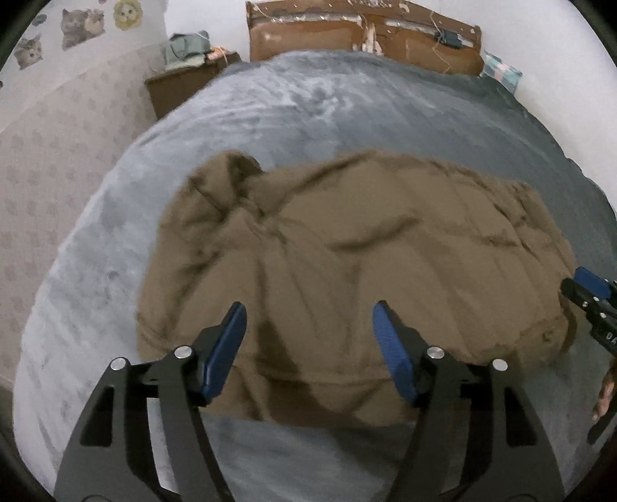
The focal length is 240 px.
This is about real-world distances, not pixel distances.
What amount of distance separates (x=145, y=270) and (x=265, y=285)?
0.163 metres

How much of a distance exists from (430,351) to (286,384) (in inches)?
4.45

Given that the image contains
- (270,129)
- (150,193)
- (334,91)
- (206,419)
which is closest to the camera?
(206,419)

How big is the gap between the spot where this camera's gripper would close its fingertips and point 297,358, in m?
0.052

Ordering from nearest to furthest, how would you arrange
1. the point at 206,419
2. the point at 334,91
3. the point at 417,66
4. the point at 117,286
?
the point at 206,419 < the point at 117,286 < the point at 334,91 < the point at 417,66

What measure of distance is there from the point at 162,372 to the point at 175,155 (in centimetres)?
45.5

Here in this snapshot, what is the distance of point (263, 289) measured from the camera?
18.5 centimetres

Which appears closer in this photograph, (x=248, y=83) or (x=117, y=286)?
(x=117, y=286)

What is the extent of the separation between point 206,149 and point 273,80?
1.914ft

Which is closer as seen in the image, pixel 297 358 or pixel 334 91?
pixel 297 358

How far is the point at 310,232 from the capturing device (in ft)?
0.693

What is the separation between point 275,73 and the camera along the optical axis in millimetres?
846

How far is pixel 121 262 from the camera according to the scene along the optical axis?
23.7 cm

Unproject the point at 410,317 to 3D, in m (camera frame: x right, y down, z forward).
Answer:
(0.077, 0.051, 0.164)

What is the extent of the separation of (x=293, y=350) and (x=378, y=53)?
1.854 m

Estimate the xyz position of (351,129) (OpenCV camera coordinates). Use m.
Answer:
(0.092, -0.263, 0.469)

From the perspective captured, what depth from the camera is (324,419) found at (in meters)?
0.136

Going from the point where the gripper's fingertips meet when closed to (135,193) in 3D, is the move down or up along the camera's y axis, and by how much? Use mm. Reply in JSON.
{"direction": "up", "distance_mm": 133}

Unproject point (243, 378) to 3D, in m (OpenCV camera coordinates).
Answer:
(-0.048, 0.094, 0.152)

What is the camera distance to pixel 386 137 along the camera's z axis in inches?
18.19

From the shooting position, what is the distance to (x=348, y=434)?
138 mm

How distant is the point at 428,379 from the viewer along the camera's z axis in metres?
0.065

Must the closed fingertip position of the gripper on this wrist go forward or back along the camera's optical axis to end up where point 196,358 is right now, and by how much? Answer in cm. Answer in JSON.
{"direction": "back", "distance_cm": 5.8}

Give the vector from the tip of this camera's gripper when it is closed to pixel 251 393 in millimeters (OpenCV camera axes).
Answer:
(-42, 70, 16)

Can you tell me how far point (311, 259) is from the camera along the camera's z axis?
0.650 feet

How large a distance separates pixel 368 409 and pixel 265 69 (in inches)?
50.83

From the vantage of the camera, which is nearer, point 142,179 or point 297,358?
point 297,358
